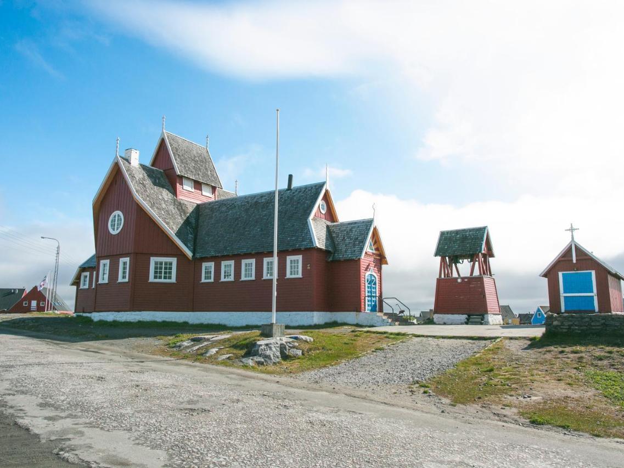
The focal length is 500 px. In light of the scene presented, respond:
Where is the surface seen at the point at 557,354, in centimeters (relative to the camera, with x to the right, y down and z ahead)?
(765, 375, 1550)

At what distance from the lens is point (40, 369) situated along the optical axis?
44.1 ft

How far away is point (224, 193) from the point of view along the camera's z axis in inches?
1630

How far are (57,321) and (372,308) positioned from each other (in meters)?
19.1

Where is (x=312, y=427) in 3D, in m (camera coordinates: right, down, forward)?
(0.01, 3.24, 8.34)

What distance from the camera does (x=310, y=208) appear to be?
2953 centimetres

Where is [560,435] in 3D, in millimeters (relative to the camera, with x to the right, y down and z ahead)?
(4543, 3690, 9103)

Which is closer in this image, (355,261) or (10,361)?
(10,361)

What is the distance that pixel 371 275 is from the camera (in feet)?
98.4

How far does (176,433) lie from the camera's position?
756 centimetres

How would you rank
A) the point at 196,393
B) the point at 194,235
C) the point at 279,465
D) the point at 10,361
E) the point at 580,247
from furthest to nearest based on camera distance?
the point at 194,235, the point at 580,247, the point at 10,361, the point at 196,393, the point at 279,465

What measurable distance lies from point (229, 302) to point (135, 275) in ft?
18.8

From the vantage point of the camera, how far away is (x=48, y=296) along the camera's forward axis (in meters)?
70.7

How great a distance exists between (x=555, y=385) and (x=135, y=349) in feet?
48.6

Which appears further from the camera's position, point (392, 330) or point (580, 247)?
point (580, 247)

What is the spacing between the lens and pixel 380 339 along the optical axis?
66.2ft

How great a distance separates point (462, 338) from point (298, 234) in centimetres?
1229

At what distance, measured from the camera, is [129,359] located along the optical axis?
1649cm

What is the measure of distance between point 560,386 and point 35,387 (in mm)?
12318

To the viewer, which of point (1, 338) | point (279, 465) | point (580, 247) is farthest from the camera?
point (580, 247)

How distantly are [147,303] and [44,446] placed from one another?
2378 centimetres

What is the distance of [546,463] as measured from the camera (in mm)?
7101

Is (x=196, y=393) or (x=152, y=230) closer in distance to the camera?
(x=196, y=393)
